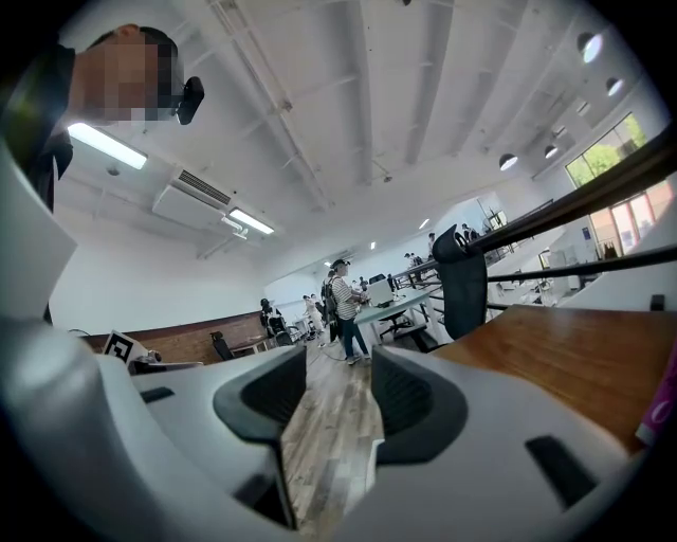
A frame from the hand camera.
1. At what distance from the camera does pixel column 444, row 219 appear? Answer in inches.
186.5
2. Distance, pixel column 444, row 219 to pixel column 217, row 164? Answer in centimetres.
622.7
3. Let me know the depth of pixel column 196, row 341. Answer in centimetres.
218.1
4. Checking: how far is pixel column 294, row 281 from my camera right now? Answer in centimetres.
576.0
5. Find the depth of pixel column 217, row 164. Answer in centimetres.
182.6
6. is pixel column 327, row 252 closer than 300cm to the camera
No
